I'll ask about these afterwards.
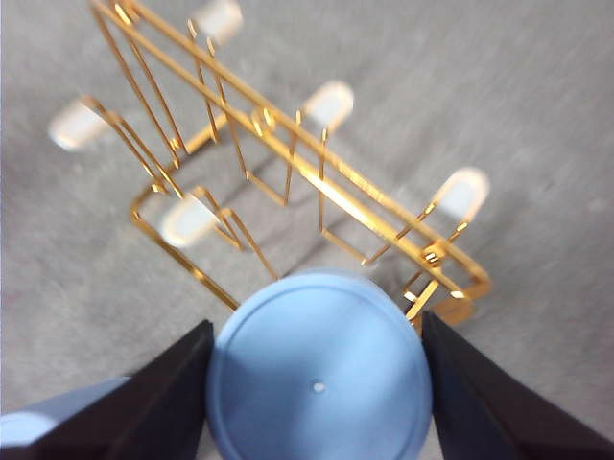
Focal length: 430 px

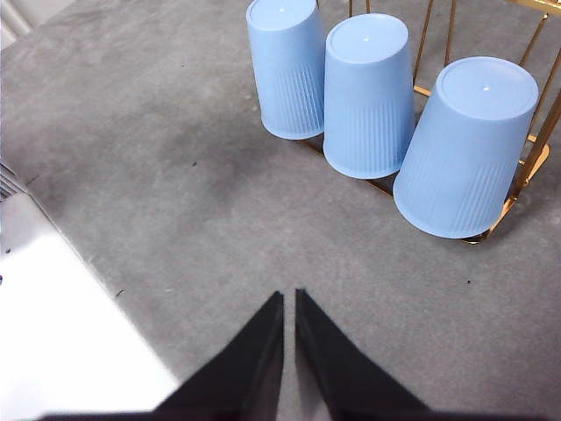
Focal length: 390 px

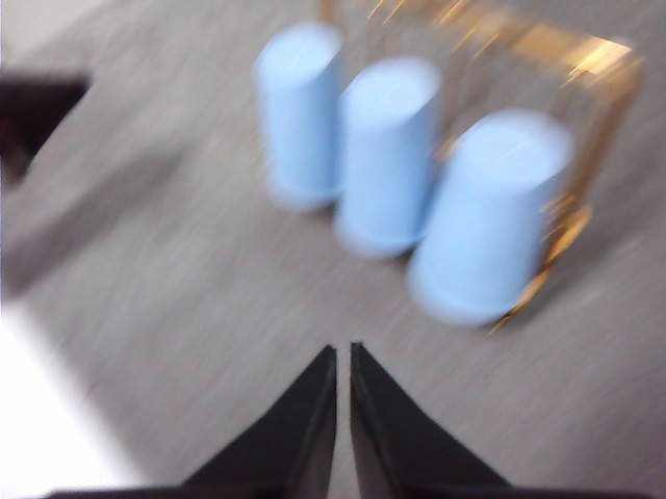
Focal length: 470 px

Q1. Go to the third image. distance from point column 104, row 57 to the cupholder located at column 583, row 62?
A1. The cupholder located at column 583, row 62 lies at a distance from point column 104, row 57 of about 25.2 in.

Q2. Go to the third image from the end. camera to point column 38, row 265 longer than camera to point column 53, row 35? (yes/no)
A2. no

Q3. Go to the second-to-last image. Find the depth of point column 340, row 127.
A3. Point column 340, row 127 has a depth from the camera of 12.0 in.

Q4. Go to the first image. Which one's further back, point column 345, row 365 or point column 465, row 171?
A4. Of point column 345, row 365 and point column 465, row 171, the one with the larger depth is point column 465, row 171.

